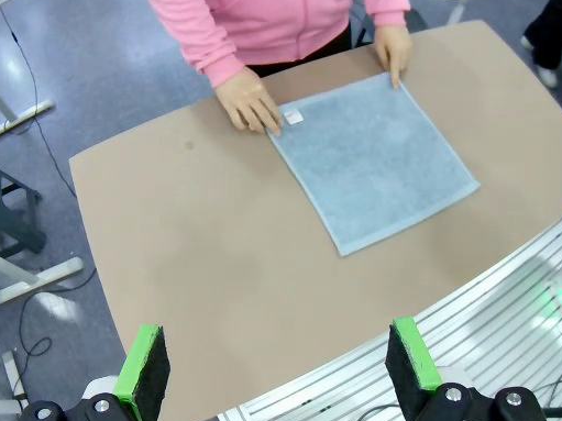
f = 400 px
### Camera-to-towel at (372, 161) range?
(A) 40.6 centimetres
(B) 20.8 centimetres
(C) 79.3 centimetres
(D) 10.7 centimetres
(C) 79.3 centimetres

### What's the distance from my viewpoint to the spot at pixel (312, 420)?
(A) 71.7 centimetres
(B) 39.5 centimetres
(A) 71.7 centimetres

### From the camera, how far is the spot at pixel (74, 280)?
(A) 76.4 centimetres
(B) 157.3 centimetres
(B) 157.3 centimetres

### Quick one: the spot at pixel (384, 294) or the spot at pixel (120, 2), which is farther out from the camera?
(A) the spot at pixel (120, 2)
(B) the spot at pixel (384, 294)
(A) the spot at pixel (120, 2)

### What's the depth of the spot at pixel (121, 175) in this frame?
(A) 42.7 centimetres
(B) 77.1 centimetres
(B) 77.1 centimetres

